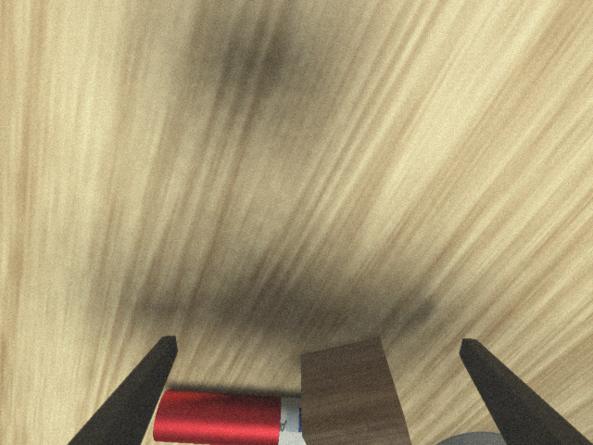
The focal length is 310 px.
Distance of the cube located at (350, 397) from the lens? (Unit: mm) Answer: 117
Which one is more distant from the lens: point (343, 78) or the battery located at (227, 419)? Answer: battery located at (227, 419)
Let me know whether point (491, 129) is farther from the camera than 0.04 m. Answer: Yes.
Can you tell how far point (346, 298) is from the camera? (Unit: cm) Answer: 13
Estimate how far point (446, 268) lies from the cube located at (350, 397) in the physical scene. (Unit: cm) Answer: 6
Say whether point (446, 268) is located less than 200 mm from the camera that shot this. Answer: Yes.
